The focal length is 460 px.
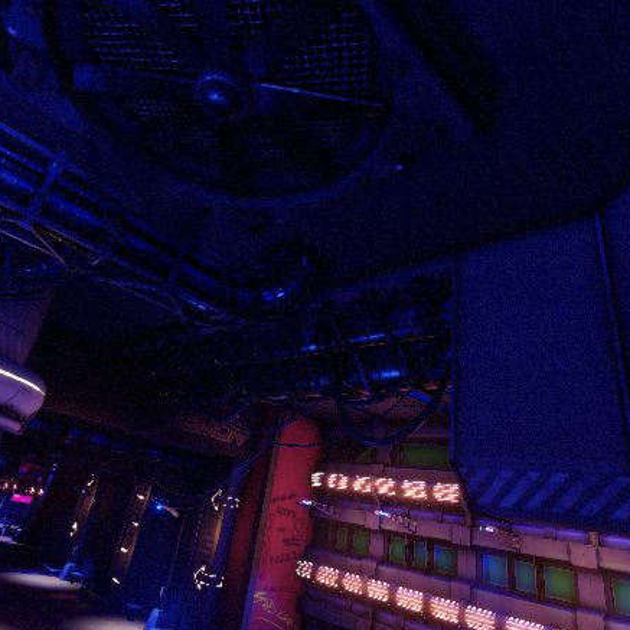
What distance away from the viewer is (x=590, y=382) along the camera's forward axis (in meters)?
7.83

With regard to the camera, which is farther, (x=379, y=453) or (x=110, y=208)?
(x=379, y=453)

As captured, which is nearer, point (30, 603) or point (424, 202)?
point (424, 202)

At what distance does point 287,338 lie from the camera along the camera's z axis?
14658 mm

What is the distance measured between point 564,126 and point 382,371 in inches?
323

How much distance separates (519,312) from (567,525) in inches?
150

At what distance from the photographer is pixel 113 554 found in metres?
34.3

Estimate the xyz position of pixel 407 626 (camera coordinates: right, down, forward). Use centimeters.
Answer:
(422, 1436, 2304)

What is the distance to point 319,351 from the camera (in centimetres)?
1433

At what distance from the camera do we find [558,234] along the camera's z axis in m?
9.12

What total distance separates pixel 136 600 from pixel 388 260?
30220 mm

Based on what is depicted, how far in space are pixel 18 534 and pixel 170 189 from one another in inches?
2155

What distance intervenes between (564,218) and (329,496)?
2396 cm

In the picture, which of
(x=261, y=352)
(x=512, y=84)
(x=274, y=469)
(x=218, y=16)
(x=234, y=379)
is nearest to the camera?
(x=218, y=16)

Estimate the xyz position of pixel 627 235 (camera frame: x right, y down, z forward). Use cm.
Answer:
(517, -135, 780)

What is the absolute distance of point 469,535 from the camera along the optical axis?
22239mm

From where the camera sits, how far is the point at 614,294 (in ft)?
26.2

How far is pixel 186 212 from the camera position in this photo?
1075 centimetres

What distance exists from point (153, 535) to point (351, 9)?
34.3m

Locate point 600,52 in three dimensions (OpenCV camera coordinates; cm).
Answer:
(372, -345, 592)

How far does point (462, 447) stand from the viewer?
8868 mm

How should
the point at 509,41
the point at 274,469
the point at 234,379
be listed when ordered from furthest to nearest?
the point at 274,469 → the point at 234,379 → the point at 509,41
